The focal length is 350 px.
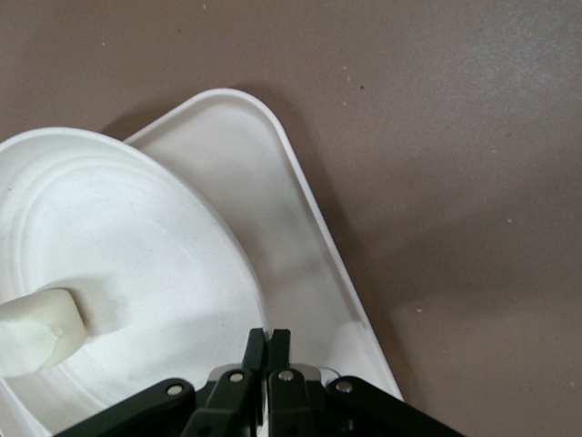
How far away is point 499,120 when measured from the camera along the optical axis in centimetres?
14.9

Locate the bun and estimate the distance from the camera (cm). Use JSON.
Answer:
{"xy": [35, 330], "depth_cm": 18.0}

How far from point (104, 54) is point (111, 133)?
0.141 feet

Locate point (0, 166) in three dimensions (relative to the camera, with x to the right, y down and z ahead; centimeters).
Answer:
(-13.3, -2.4, 15.8)

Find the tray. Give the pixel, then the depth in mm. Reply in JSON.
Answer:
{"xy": [273, 209], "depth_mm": 183}

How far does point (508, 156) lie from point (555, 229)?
0.038 metres

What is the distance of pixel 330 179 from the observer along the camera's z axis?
17.4 centimetres

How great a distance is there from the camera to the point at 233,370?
12.1 cm

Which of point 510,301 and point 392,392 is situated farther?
point 392,392

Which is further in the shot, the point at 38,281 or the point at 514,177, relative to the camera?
the point at 38,281

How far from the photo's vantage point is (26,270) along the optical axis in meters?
0.192

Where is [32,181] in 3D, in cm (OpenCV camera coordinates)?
(-12.5, -1.8, 16.7)

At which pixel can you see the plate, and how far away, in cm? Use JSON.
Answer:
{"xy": [136, 237], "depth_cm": 17.4}

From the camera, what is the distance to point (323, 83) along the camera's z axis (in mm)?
166

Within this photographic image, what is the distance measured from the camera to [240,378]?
0.380ft

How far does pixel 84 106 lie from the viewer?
0.674 feet

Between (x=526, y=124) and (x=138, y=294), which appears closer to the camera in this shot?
(x=526, y=124)

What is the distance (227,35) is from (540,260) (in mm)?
181

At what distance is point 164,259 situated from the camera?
175 mm

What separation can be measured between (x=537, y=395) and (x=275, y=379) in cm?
13.8
